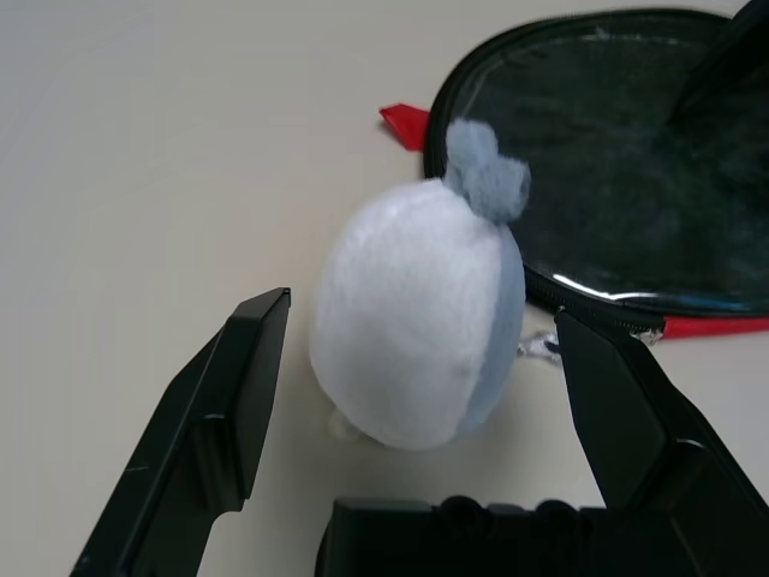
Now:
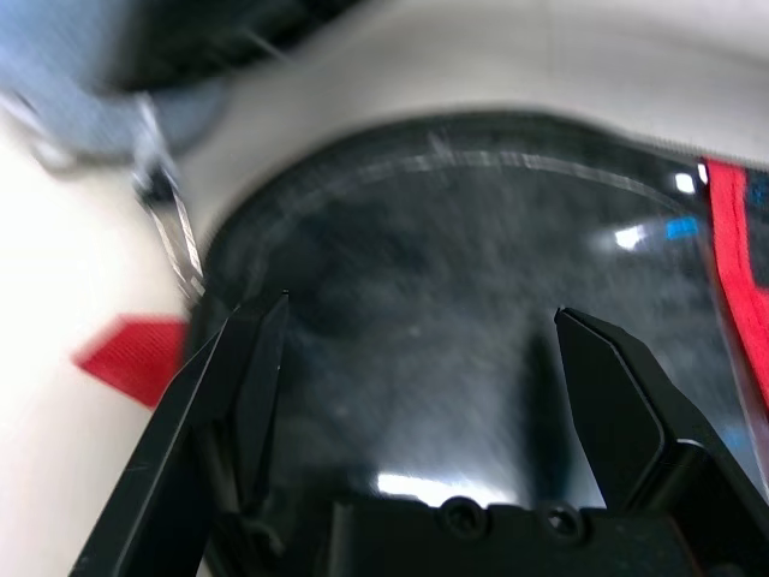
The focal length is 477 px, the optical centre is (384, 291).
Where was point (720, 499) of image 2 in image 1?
on the gripper
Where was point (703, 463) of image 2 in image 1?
on the gripper
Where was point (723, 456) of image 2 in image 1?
on the gripper
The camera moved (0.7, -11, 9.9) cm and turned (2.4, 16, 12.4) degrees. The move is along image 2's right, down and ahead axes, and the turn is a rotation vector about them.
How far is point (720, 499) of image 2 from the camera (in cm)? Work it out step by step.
In image 1: it moves with the camera, so can't triangulate
Estimated depth ≈ 7.2 cm
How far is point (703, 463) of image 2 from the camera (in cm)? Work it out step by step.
In image 1: it moves with the camera, so can't triangulate
Estimated depth ≈ 7.5 cm
